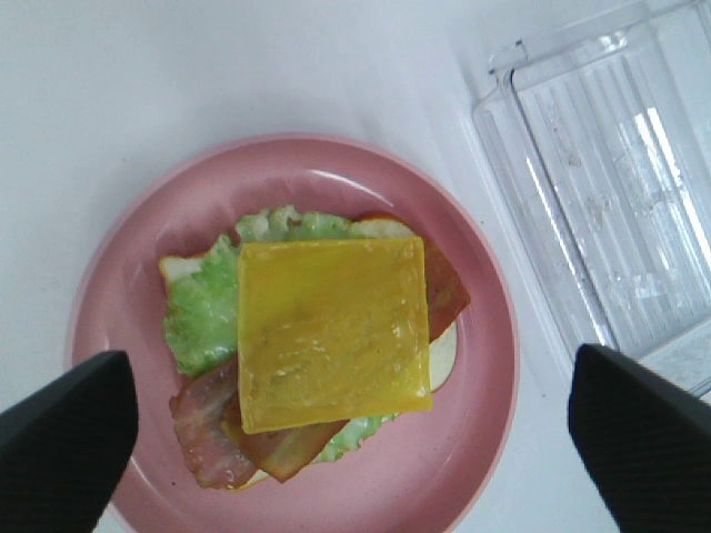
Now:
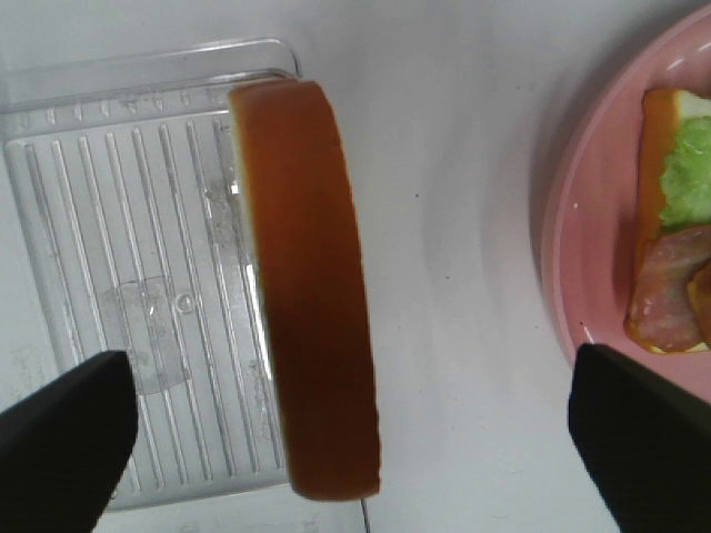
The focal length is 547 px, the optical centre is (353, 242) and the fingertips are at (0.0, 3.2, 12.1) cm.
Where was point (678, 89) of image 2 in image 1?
[163, 257]
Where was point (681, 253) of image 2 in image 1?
[209, 397]
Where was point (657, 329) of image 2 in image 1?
[216, 471]
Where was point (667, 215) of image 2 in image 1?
[185, 369]
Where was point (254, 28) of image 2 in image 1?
out of view
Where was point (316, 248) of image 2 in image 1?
out of view
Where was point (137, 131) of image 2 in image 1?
out of view
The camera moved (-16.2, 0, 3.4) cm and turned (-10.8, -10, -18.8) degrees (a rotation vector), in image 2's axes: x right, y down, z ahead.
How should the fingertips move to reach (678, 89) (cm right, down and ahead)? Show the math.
Match in image 1: (163, 257)
Lens distortion: small
With the camera's turn undone = (163, 257) rotated by (10.8, 10, 18.8) degrees = (282, 110)
Disparity in x = 282 - 678 = -396 px
Pixels from centre = 282 - 353 = -71 px
Depth = (focal length * move right - pixels from centre * move ahead) / disparity = (547 * (-16.2) - (-71) * 3.4) / (-396) = (-8861.4 - (-241.4)) / (-396) = -8620 / (-396) = 21.8 cm
Right of the camera ~ 12.8 cm
Down from the camera ~ -6.0 cm
Offset = (right, down, depth) - fingertips = (12.8, -6.0, 21.8) - (0.0, 3.2, 12.1) = (12.8, -9.2, 9.7) cm
Would closing now pinch that exact spot? no
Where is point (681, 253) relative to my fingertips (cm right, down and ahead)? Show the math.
Match in image 1: (209, 397)
Lens distortion: small
With the camera's turn undone = (209, 397) rotated by (10.8, 10, 18.8) degrees = (286, 252)
Disparity in x = 286 - 681 = -395 px
Pixels from centre = 286 - 353 = -67 px
Depth = (focal length * move right - pixels from centre * move ahead) / disparity = (547 * (-16.2) - (-67) * 3.4) / (-395) = (-8861.4 - (-227.8)) / (-395) = -8633.6 / (-395) = 21.9 cm
Right of the camera ~ 13.0 cm
Down from the camera ~ 0.5 cm
Offset = (right, down, depth) - fingertips = (13.0, 0.5, 21.9) - (0.0, 3.2, 12.1) = (13.0, -2.7, 9.8) cm
Would closing now pinch that exact spot? no
